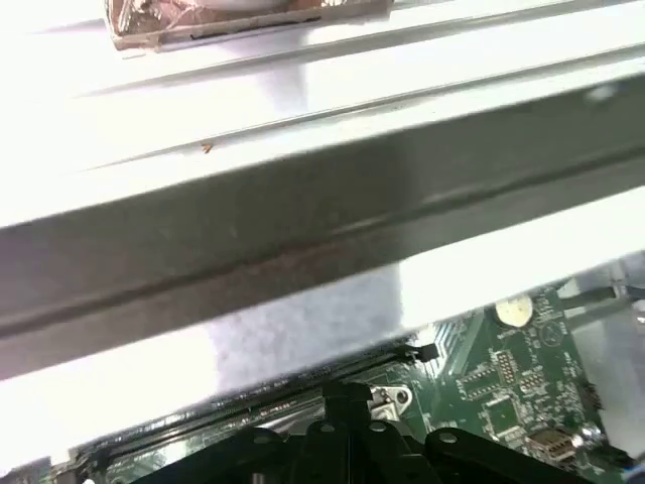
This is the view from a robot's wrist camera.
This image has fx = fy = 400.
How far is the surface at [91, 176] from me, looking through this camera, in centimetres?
20.4 cm
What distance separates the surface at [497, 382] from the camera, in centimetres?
19.5 cm
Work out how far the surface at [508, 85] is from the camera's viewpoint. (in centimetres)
24.5 cm
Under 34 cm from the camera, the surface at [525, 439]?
yes
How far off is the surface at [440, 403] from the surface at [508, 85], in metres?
0.193 m
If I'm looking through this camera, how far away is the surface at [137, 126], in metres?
0.210 m
